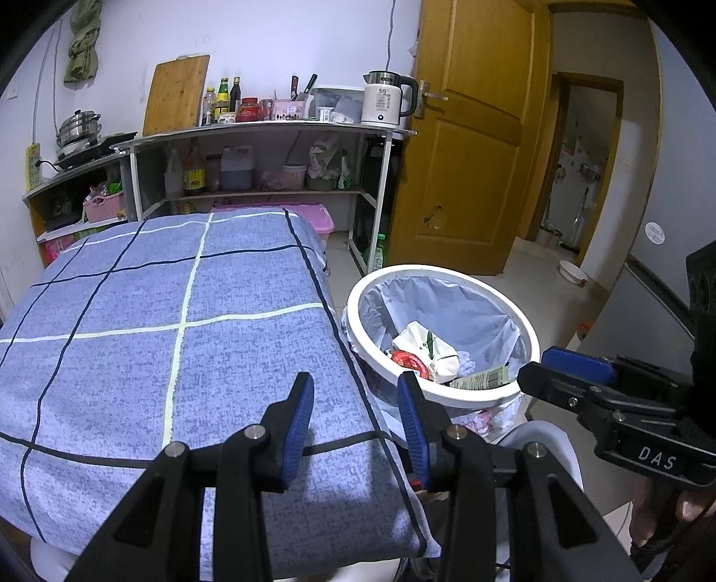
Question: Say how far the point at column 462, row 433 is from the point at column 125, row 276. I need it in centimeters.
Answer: About 44.9 centimeters, straight-line.

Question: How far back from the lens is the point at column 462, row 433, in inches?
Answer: That's 2.9 inches.

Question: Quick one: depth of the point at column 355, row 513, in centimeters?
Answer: It's about 13.7 centimeters away.

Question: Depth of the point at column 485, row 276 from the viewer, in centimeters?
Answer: About 156.6 centimeters from the camera.

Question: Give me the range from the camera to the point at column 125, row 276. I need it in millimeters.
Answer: 305 millimeters or so.

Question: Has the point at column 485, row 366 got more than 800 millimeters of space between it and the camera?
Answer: no

